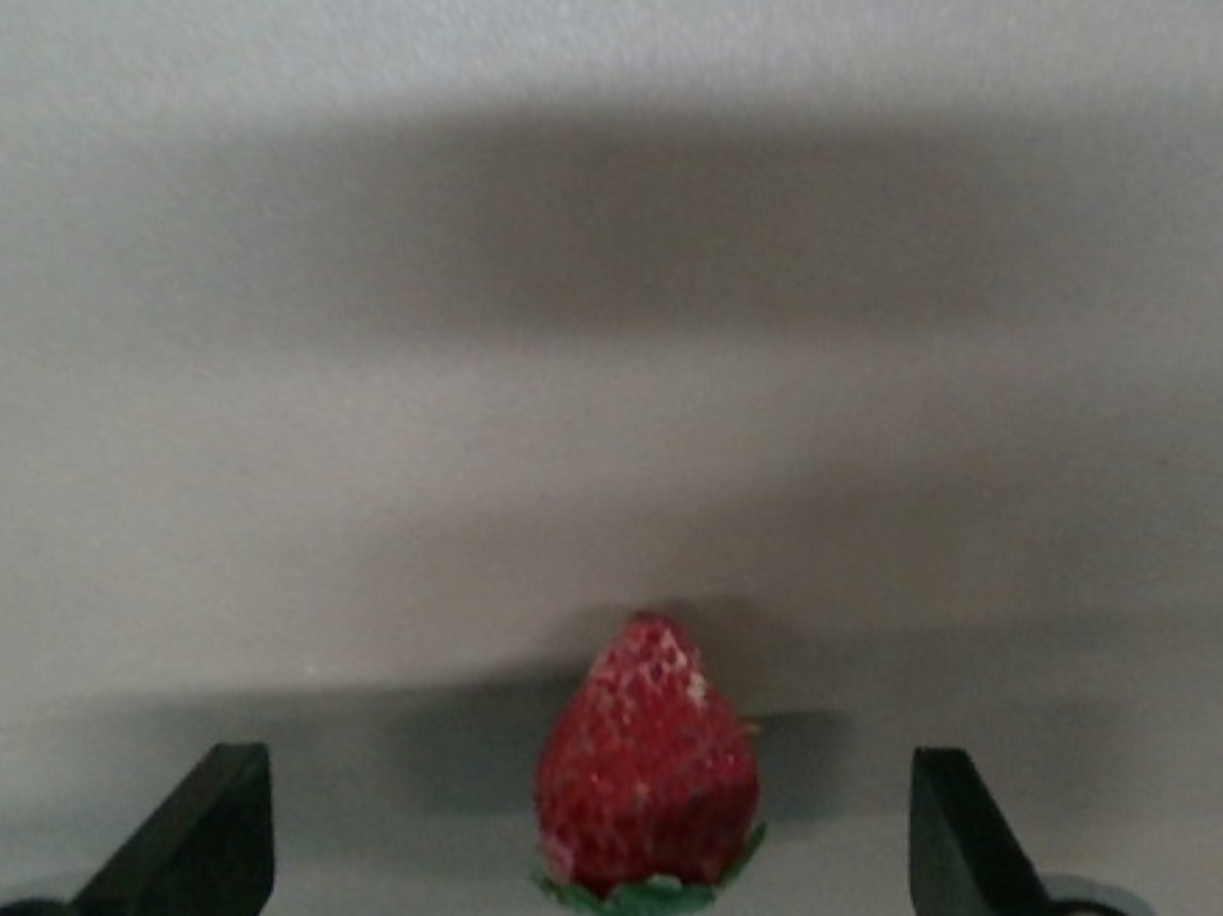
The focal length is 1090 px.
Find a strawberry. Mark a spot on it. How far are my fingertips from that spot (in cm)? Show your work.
Where the fingertips would meet: at (594, 770), depth ≈ 16.4 cm
Strawberry: at (643, 774), depth ≈ 13.1 cm
Ahead = object depth - fingertip depth = 13.1 - 16.4 = -3.3 cm
Right of the fingertips ≈ 0.8 cm
Down from the fingertips ≈ -1.2 cm
Distance = √(ahead² + right² + down²) = √((-3.3)² + 0.8² + (-1.2)²) = 3.6 cm
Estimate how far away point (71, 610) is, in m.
0.150
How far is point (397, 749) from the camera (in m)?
0.155
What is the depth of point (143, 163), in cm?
13.3
